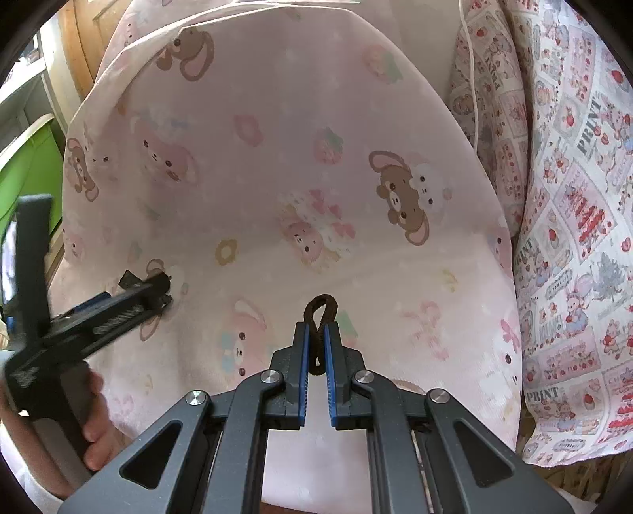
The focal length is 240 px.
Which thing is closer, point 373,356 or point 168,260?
point 373,356

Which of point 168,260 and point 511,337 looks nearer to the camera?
point 511,337

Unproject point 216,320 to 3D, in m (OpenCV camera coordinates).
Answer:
(-0.081, 0.044, 0.184)

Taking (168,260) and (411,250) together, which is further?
(168,260)

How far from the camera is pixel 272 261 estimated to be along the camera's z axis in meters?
0.21

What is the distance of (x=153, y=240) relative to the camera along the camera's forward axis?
239 millimetres

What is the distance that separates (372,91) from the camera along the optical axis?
14.2 cm

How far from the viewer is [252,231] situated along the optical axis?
227 millimetres

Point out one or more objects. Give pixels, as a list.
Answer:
- white cable (472, 71)
- dark brown looped hair tie (321, 312)
- strawberry-print quilt (574, 218)

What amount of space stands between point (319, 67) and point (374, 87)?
0.144 feet

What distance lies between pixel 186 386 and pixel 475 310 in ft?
0.76

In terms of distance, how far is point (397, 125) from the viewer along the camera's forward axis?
16.0cm

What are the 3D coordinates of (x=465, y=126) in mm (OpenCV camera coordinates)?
(207, -194, 249)

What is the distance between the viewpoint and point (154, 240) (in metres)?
0.24

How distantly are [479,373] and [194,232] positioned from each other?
284 millimetres

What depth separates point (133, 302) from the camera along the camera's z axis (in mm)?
118

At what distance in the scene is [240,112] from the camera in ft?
0.46

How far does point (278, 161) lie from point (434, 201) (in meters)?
0.14
